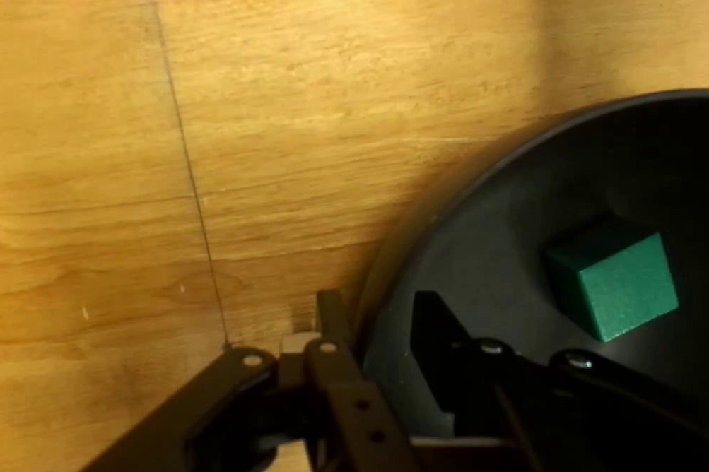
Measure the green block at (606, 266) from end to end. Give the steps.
Real size ≈ 4.1 cm
Endpoints: (587, 221), (634, 329)
Size in the image = √((634 - 587)² + (329 - 221)²) = 118 px
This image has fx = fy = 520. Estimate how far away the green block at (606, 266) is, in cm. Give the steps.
Depth = focal length · real size / size in the image = 520 · 4.1 / 118 = 18.1 cm
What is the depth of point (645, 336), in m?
0.204
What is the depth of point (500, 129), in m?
0.191
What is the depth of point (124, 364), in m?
0.198
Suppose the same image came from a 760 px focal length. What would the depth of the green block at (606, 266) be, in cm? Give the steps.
Depth = focal length · real size / size in the image = 760 · 4.1 / 118 = 26.4 cm
